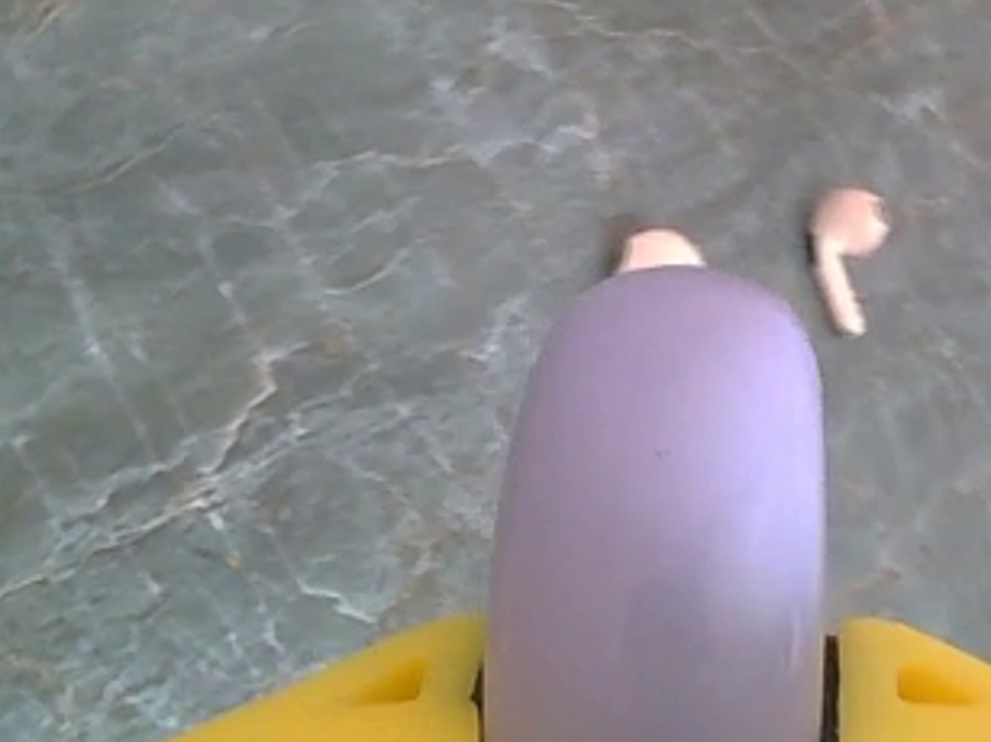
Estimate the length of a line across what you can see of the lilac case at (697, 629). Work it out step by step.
Physical size ≈ 1.9 cm
Edges: (485, 629), (824, 629)
Apparent size = 824 − 485 = 339 px
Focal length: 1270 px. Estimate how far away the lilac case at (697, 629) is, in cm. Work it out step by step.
Distance = focal length × physical size / apparent size = 1270 × 1.9 / 339 = 7.1 cm
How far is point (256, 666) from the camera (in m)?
0.175
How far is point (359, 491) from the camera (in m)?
0.194
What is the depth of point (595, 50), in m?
0.262
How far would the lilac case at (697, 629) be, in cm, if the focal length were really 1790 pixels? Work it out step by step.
Distance = focal length × physical size / apparent size = 1790 × 1.9 / 339 = 10.0 cm
